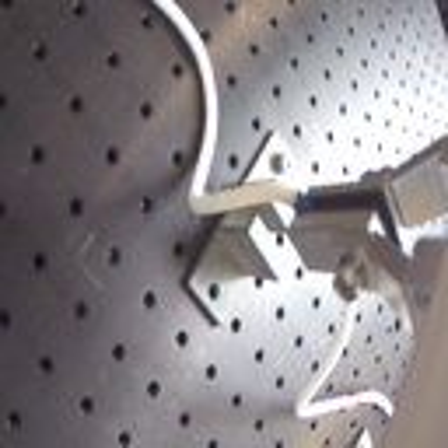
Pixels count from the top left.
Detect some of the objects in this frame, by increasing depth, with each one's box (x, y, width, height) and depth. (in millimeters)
1. white cable: [154, 0, 144, 214], 173 mm
2. metal bracket: [186, 133, 115, 189], 184 mm
3. white cable: [294, 301, 98, 119], 238 mm

